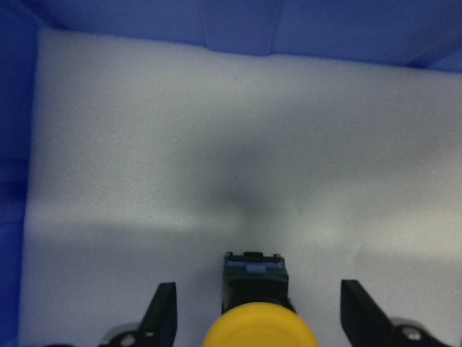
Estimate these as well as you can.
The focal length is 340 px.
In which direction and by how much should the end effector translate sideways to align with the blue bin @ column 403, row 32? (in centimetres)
Just about 6.2 centimetres to the right.
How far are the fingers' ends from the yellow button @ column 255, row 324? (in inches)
1.3 inches.
